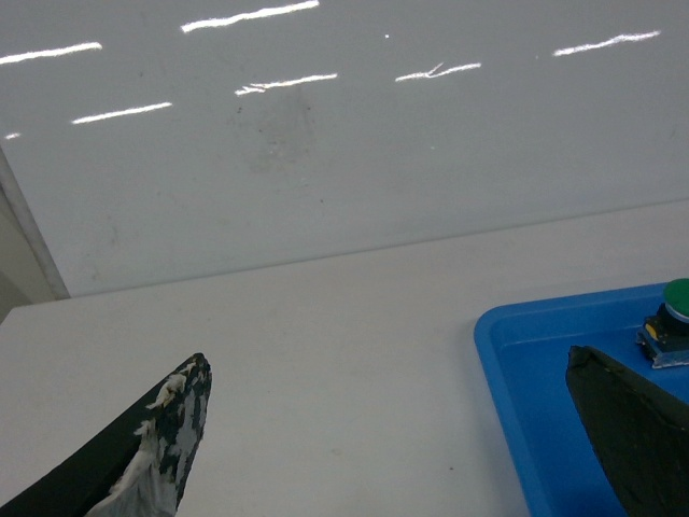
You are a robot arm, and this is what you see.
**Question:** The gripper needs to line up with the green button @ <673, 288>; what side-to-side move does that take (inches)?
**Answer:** 9.2 inches right

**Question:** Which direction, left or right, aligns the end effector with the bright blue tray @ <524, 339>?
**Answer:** Right

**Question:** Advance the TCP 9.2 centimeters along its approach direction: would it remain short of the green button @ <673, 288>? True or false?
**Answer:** True

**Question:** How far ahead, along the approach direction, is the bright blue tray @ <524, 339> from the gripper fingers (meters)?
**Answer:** 0.239 meters

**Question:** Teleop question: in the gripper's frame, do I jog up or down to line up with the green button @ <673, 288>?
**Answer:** Down

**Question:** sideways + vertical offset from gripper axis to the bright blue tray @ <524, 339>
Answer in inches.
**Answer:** 5.9 inches right, then 7.5 inches down

